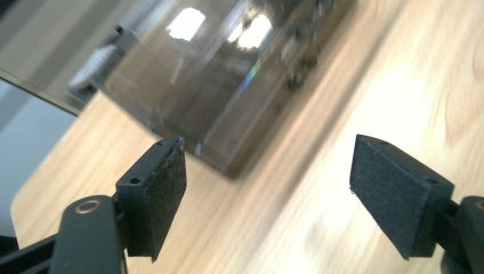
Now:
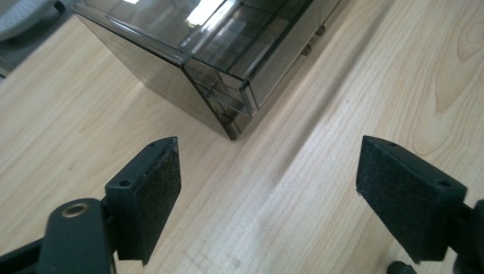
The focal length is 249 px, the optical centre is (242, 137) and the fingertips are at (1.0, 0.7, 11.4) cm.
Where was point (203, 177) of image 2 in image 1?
[206, 218]
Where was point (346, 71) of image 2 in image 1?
[344, 100]
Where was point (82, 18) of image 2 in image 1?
[104, 95]
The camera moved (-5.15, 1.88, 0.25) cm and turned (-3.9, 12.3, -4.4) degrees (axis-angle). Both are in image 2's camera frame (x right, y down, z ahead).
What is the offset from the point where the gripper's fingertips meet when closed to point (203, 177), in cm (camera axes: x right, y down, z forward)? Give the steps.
Same point in image 1: (206, 218)
Lens distortion: small
With the camera's turn undone = (206, 218) rotated by (3.9, -12.3, 4.4) degrees = (144, 199)
Parallax in x = 144 - 203 = -59 px
Pixels from centre = 144 - 242 = -98 px
Depth = (focal length * move right - pixels from centre * move ahead) / parallax = (249 * (-5.15) - (-98) * 0.25) / (-59) = (-1282.35 - (-24.5)) / (-59) = -1257.85 / (-59) = 21.3 cm
Right of the camera = (x - centre x) * depth / focal length = (203 - 242) * 21.3 / 249 = -3.3 cm
Down from the camera = (y - centre y) * depth / focal length = (177 - 137) * 21.3 / 249 = 3.4 cm
From the fingertips = (right, down, depth) - fingertips = (-3.3, 3.4, 21.3) - (1.0, 0.7, 11.4) = (-4.3, 2.7, 9.9) cm
Is that point where the fingertips would close? no
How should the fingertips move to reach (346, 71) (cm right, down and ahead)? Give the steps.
Same point in image 1: (344, 100)
Lens distortion: small
With the camera's turn undone = (344, 100) rotated by (3.9, -12.3, 4.4) degrees = (290, 91)
Parallax in x = 290 - 346 = -56 px
Pixels from centre = 290 - 242 = 48 px
Depth = (focal length * move right - pixels from centre * move ahead) / parallax = (249 * (-5.15) - 48 * 0.25) / (-56) = (-1282.35 - 12) / (-56) = -1294.35 / (-56) = 23.1 cm
Right of the camera = (x - centre x) * depth / focal length = (346 - 242) * 23.1 / 249 = 9.6 cm
Down from the camera = (y - centre y) * depth / focal length = (71 - 137) * 23.1 / 249 = -6.1 cm
From the fingertips = (right, down, depth) - fingertips = (9.6, -6.1, 23.1) - (1.0, 0.7, 11.4) = (8.6, -6.8, 11.7) cm
Is that point where the fingertips would close? no
